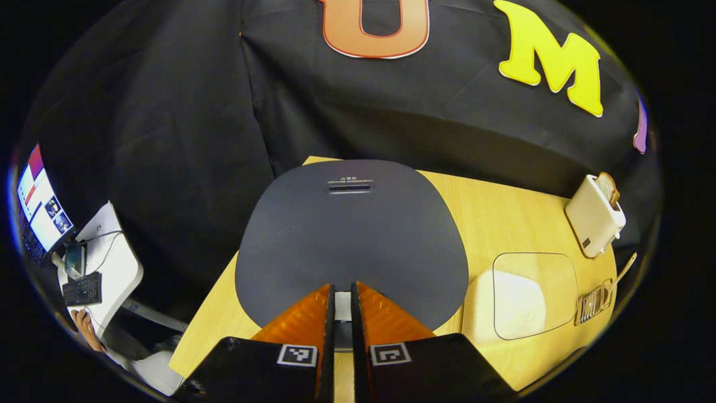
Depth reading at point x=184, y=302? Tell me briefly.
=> About 66.7 centimetres from the camera.
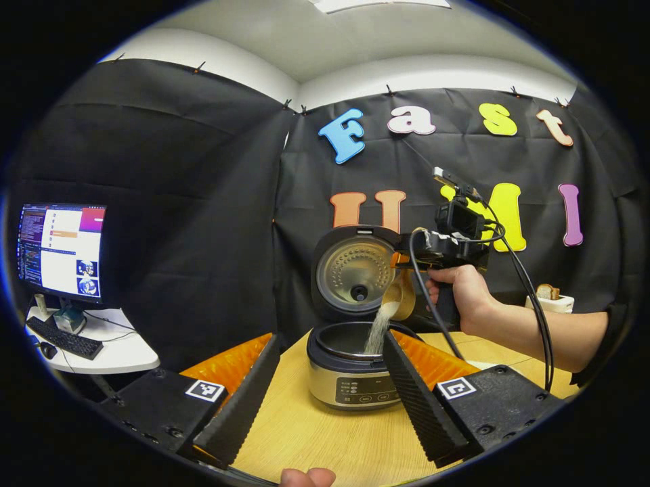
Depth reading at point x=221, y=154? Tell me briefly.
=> About 78.5 centimetres from the camera.
